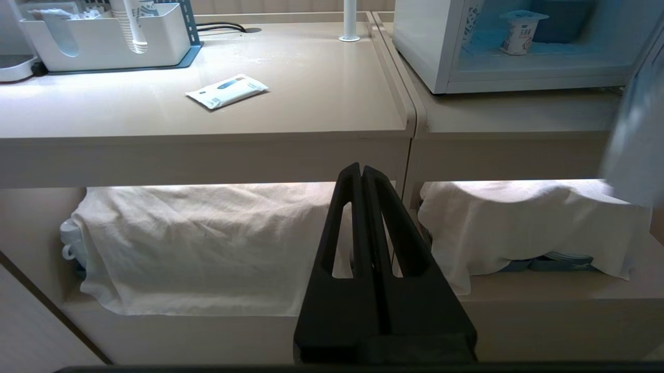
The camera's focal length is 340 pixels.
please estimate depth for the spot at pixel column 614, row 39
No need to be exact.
60 cm

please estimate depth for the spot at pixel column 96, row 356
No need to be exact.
97 cm

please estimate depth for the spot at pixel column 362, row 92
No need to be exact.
62 cm

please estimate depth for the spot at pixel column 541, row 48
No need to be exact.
64 cm

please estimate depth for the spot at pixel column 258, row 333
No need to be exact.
91 cm

